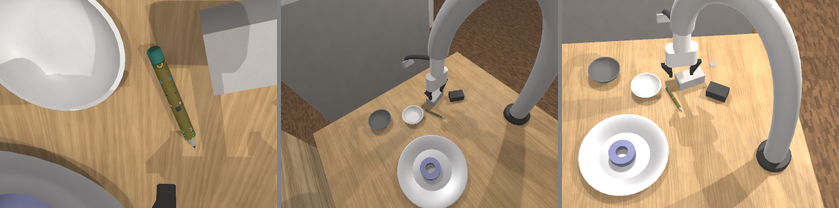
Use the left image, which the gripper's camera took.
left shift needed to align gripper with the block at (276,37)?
nope
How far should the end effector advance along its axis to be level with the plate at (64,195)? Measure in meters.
0.089 meters forward.
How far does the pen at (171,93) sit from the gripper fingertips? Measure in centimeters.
My estimate: 8.9 centimeters.
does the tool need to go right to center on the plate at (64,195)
nope
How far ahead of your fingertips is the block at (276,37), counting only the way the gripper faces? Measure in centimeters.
Roughly 5.9 centimeters ahead of the tips.
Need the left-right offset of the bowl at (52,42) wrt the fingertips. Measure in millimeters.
102 millimeters left to line up with the bowl at (52,42).
